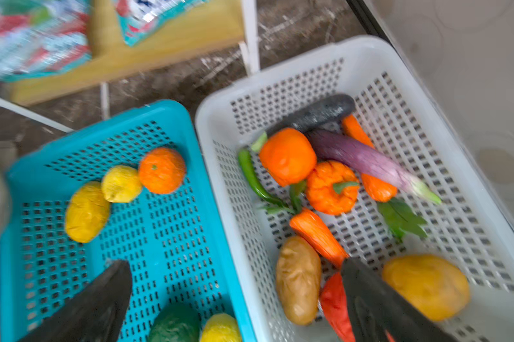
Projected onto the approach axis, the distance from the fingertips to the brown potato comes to 9.9 centimetres.
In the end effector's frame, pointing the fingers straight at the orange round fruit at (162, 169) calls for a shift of 10.5 centimetres left and 8.2 centimetres down.
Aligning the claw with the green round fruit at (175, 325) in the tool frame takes 7.3 centimetres left and 21.4 centimetres down.
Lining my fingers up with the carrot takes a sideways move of 11.1 centimetres right.
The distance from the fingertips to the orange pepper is 20.3 centimetres.
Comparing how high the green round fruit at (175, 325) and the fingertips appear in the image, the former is lower.
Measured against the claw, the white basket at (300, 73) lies right.
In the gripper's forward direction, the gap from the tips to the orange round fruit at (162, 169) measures 20.5 centimetres.
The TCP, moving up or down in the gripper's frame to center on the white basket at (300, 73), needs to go 3.9 centimetres up.
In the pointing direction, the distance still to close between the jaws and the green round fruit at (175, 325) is 8.3 centimetres.
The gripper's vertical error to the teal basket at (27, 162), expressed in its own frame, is 6.0 centimetres down.
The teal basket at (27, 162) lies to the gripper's left.
